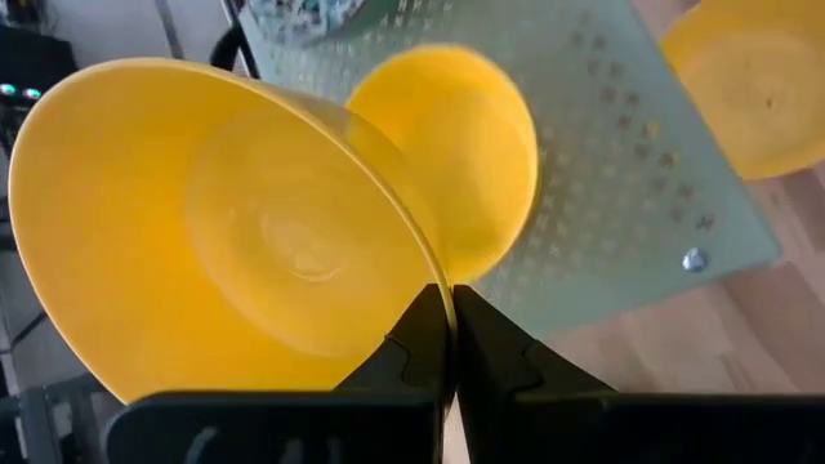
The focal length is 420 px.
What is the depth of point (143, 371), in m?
0.13
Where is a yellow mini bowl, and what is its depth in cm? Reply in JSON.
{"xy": [440, 98], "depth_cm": 23.7}
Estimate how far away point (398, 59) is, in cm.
21.3
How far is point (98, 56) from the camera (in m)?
2.86
